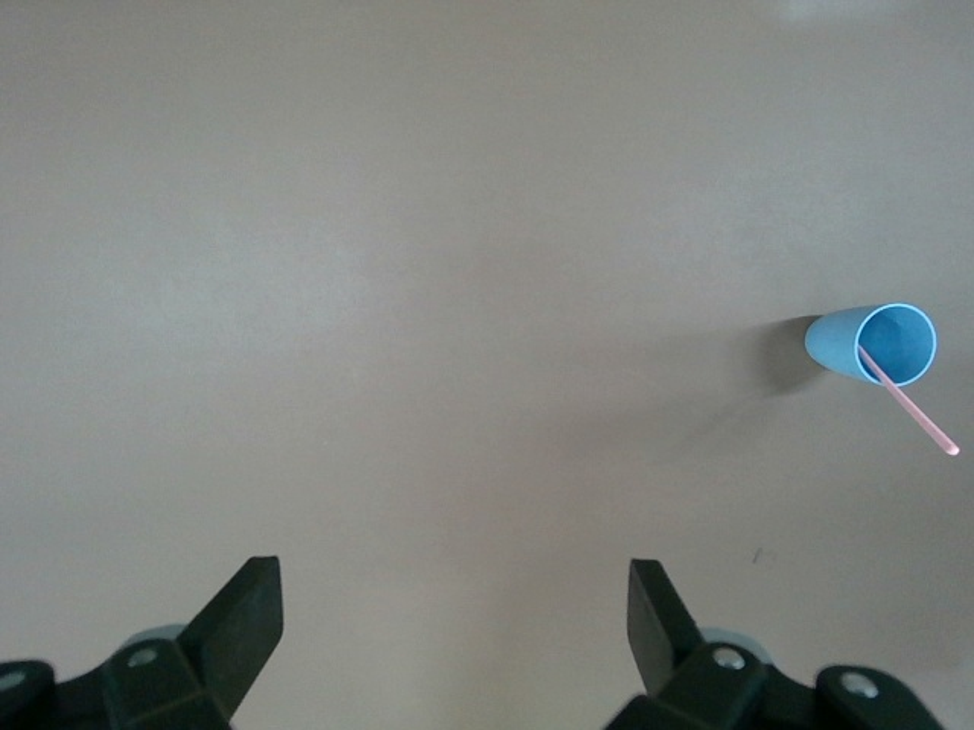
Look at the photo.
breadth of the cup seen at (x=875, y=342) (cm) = 7.0
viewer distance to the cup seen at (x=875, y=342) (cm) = 60.1
